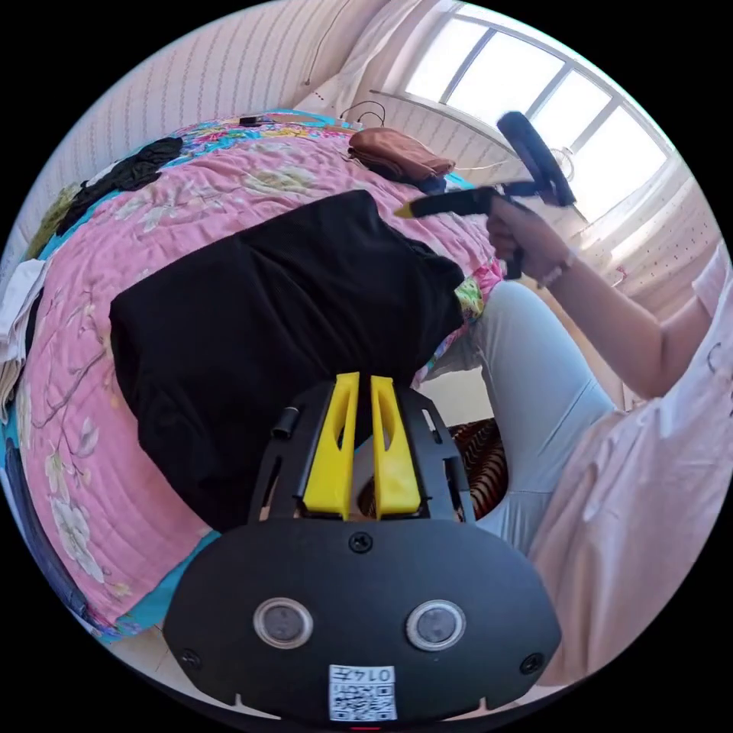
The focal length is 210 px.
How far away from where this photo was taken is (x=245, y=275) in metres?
0.222

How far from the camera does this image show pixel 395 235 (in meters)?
0.314

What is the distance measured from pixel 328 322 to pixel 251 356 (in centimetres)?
9.3

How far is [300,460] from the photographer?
0.071 meters

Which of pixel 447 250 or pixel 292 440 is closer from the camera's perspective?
pixel 292 440

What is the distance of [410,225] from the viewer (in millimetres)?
360

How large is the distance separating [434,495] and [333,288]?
0.249 meters

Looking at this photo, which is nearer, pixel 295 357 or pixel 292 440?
pixel 292 440

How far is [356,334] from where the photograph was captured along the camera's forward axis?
0.829 feet

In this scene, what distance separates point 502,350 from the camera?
0.346 m

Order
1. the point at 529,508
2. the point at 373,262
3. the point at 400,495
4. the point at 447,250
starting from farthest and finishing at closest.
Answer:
the point at 447,250, the point at 373,262, the point at 529,508, the point at 400,495

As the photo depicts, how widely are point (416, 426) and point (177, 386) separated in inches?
8.79

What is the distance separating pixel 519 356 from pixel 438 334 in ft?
0.487

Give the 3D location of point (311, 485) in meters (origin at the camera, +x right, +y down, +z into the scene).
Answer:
(-0.019, 0.037, 0.064)

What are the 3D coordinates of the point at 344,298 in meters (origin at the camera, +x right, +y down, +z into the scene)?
(-0.029, -0.092, 0.253)

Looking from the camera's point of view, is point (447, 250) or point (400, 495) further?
point (447, 250)

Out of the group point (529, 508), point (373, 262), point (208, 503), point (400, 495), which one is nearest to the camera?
point (400, 495)

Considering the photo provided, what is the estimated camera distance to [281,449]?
2.96 inches

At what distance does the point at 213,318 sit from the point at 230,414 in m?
0.106

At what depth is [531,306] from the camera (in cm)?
33.1

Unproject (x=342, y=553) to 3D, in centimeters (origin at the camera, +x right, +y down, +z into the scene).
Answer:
(-0.7, 4.5, 4.3)

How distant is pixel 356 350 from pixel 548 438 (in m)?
0.285

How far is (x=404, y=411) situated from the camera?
9.4cm
